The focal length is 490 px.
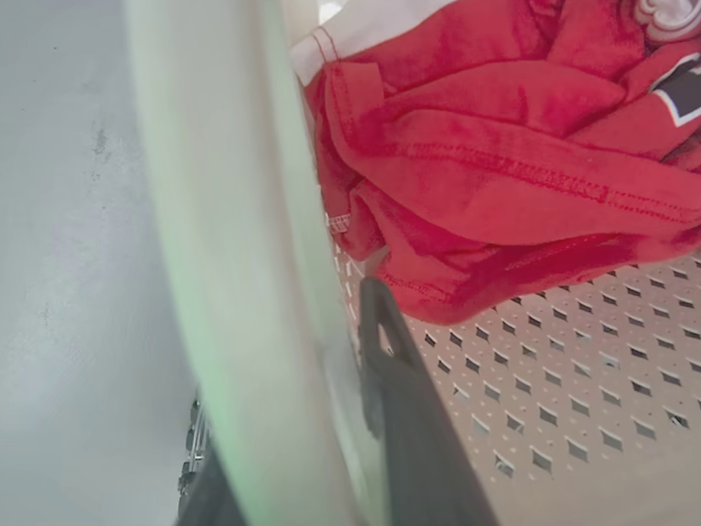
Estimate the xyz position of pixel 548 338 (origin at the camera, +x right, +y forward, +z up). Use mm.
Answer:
(102, 251, -39)

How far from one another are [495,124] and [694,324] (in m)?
0.139

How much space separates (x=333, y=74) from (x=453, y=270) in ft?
0.358

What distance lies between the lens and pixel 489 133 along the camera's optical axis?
8.16 inches

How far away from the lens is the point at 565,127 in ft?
0.689

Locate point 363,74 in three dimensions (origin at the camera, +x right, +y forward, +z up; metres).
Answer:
(0.006, 0.224, 0.086)

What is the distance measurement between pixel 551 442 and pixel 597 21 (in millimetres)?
187

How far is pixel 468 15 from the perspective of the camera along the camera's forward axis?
8.64 inches

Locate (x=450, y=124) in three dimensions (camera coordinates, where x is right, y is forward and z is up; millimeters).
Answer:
(43, 211, 60)

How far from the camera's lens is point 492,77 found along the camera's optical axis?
211mm

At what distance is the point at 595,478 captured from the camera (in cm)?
21.2

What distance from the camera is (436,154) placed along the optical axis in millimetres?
214

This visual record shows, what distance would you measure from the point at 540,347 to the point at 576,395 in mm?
29

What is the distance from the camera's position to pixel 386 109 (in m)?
0.223

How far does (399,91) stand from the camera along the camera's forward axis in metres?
0.226

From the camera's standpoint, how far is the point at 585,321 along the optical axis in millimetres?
250

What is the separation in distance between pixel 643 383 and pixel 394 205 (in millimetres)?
143

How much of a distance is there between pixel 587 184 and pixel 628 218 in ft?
0.082
